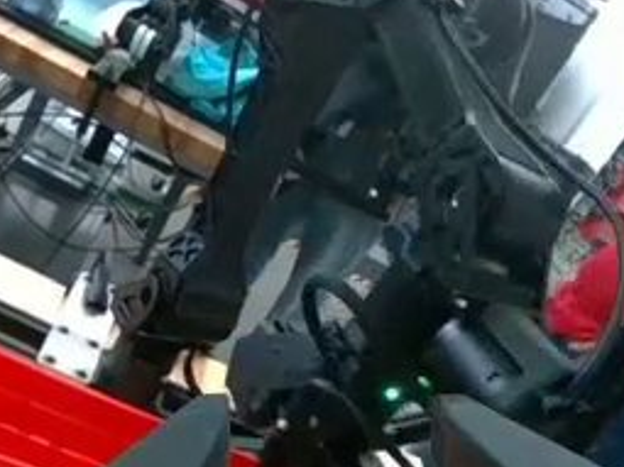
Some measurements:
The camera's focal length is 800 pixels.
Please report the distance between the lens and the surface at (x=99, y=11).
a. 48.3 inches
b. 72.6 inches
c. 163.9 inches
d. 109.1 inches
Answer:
b
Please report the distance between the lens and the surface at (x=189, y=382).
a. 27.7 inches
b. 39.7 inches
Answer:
a
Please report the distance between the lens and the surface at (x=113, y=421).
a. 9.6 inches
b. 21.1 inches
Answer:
b
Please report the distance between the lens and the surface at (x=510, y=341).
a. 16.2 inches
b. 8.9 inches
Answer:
a
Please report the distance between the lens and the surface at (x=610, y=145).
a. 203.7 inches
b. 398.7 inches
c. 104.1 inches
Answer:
a
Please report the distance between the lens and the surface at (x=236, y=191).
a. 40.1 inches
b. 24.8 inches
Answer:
b
